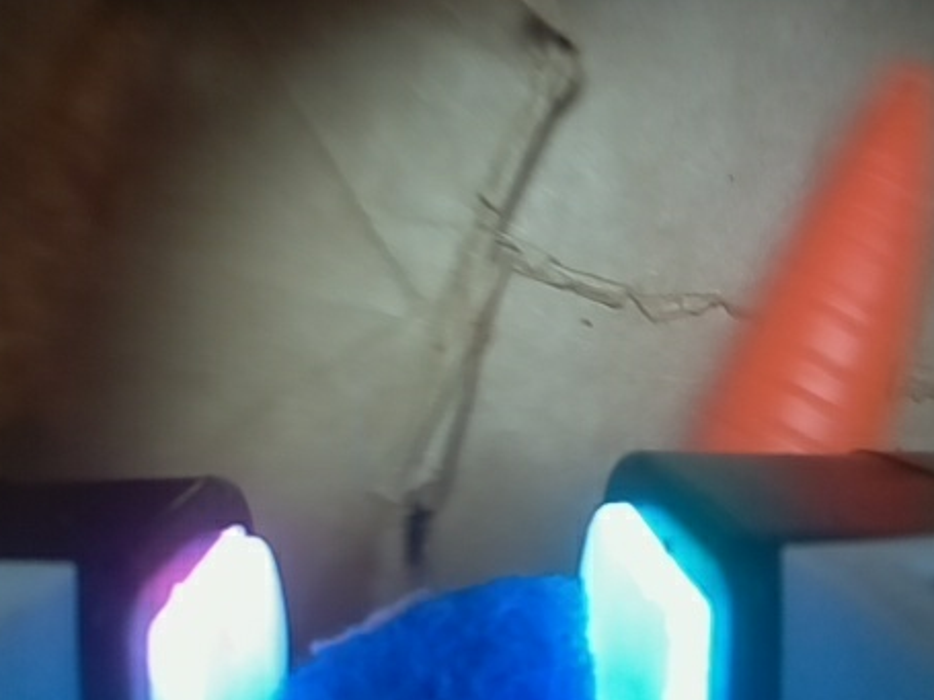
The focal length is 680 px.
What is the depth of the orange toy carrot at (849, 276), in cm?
11.9
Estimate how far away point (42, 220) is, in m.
0.147
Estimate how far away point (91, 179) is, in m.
0.153
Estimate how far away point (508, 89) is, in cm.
13.7
